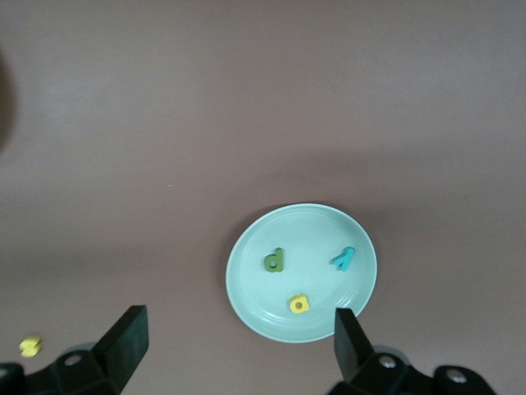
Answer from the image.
The blue plate seen at (x=313, y=234) lies to the gripper's right.
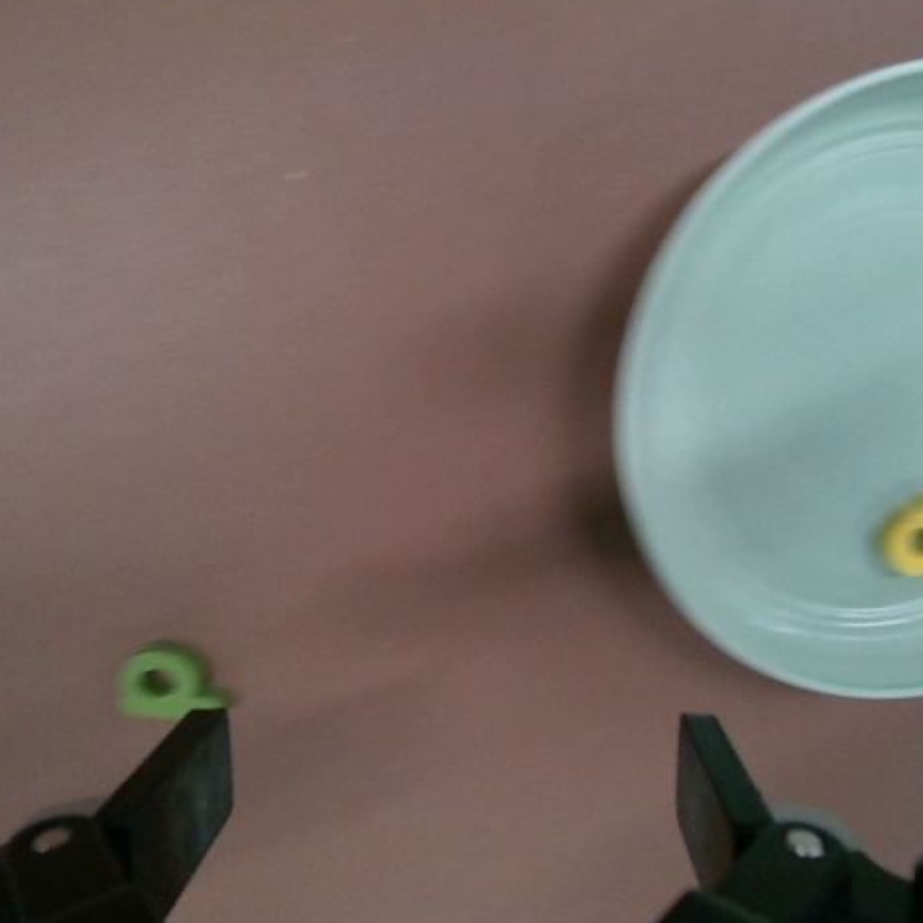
The green plate seen at (x=884, y=313) lies to the gripper's right.
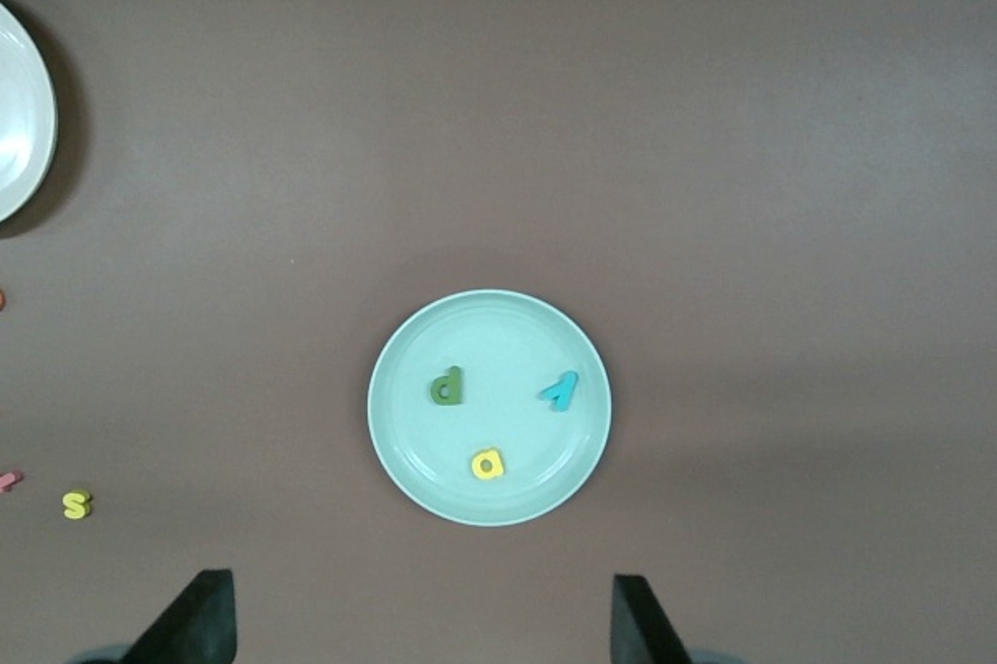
The blue plate seen at (x=491, y=384) lies to the gripper's right.
